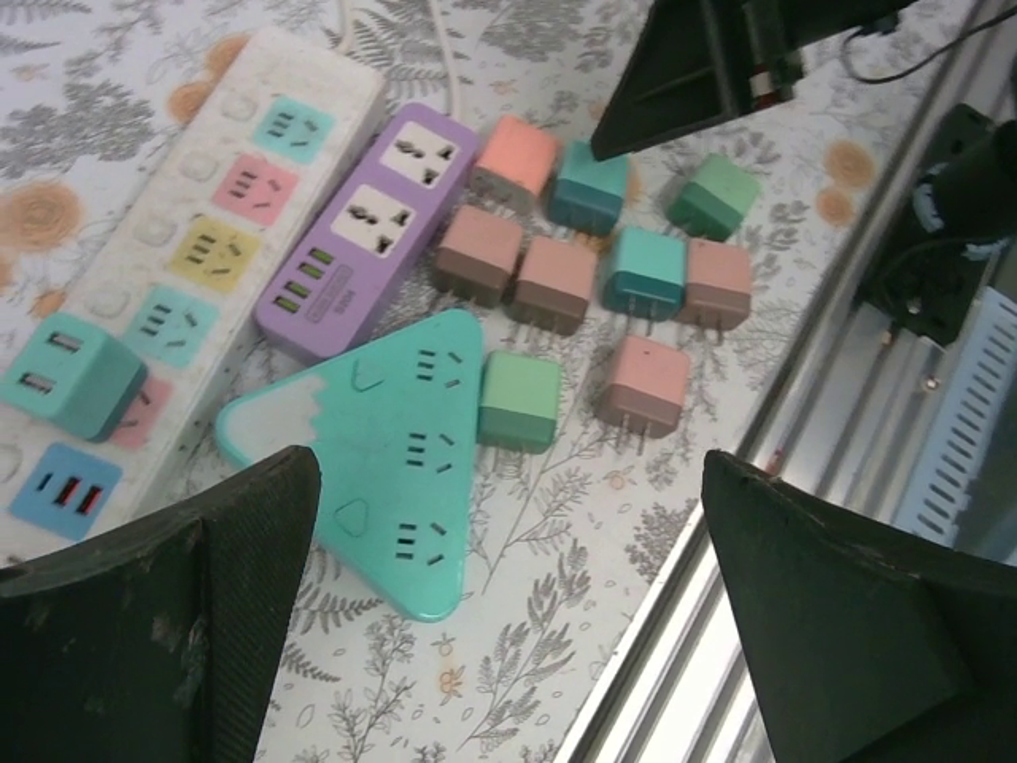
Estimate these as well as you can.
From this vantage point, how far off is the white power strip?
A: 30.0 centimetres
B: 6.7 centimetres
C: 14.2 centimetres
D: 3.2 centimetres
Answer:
A
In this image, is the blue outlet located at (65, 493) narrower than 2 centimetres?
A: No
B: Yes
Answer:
A
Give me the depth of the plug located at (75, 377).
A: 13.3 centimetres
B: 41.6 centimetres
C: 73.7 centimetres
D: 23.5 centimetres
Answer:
D
